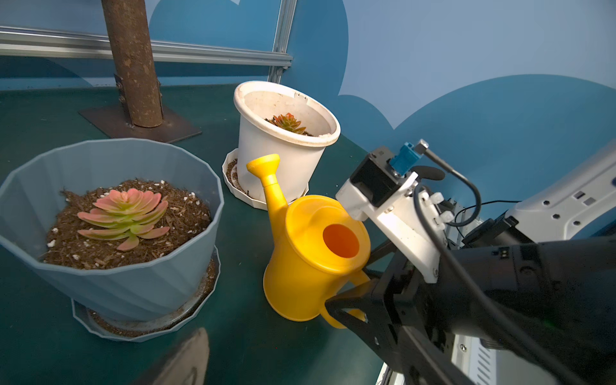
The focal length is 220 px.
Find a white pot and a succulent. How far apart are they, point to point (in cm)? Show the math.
White pot: at (264, 99), depth ≈ 36.8 cm
Succulent: at (129, 213), depth ≈ 18.1 cm
Offset in the image plane ≈ 19.4 cm
Depth offset = 36.8 - 18.1 = 18.7 cm
Distance = √(offset in the image plane² + depth offset²) = √(19.4² + 18.7²) = 26.9 cm
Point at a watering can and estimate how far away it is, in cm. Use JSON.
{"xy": [321, 242], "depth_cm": 20.4}
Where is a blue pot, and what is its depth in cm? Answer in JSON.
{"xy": [140, 292], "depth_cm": 15.3}
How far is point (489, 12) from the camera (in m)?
0.446
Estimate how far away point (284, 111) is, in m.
0.393
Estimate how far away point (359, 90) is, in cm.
64.8
